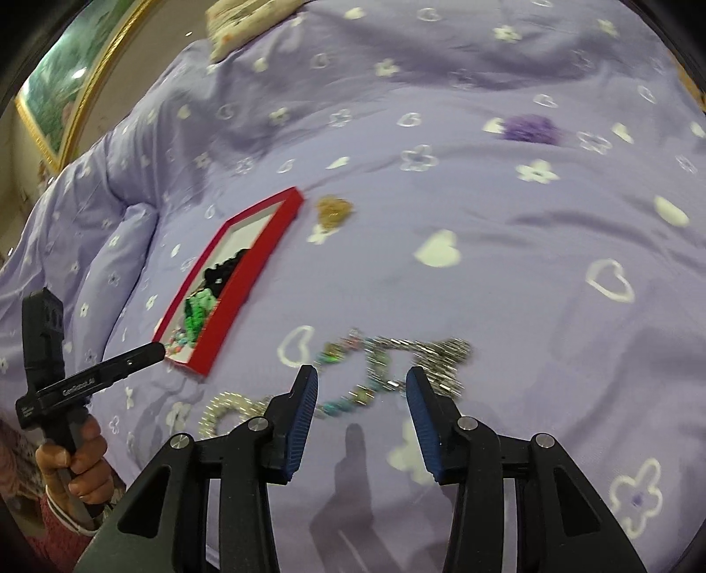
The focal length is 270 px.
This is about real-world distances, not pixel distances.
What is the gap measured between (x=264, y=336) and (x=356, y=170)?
25.4 cm

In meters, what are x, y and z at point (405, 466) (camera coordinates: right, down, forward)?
(0.024, 0.084, 0.121)

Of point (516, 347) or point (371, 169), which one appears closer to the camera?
point (516, 347)

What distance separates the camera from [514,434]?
4.23 inches

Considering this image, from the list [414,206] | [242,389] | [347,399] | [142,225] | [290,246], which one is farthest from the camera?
[142,225]

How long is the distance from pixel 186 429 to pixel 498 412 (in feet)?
0.859

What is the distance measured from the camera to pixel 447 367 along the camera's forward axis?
0.154 meters

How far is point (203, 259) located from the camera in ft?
1.460

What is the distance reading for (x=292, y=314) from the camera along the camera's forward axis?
0.248 m

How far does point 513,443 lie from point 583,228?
18.5cm

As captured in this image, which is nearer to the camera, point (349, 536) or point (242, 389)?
point (349, 536)

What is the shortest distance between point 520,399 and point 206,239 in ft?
1.976

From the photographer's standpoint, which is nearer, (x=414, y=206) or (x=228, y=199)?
(x=414, y=206)

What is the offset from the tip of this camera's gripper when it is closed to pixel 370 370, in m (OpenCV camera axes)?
(0.007, 0.008, 0.047)

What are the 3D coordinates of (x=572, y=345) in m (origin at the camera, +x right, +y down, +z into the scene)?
(0.121, 0.024, 0.117)

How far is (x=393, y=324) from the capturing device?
0.194m

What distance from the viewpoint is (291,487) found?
133 millimetres

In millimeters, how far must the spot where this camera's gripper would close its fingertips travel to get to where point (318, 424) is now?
60

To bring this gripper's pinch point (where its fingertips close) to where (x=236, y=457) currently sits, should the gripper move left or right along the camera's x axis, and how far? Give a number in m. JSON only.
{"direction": "left", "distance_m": 0.035}

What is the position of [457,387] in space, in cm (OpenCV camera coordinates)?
(5.6, 4.8, 14.3)

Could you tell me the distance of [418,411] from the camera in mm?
96

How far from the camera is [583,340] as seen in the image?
0.375 ft

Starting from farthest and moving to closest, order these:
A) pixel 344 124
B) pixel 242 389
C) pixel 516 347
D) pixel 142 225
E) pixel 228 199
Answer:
pixel 142 225
pixel 228 199
pixel 344 124
pixel 242 389
pixel 516 347

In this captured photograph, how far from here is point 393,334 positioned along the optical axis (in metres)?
0.188

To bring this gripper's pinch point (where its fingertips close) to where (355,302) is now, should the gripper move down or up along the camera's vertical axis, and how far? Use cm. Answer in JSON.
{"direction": "up", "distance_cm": 3.7}

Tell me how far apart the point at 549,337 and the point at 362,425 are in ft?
0.404

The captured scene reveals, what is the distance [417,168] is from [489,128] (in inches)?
5.65
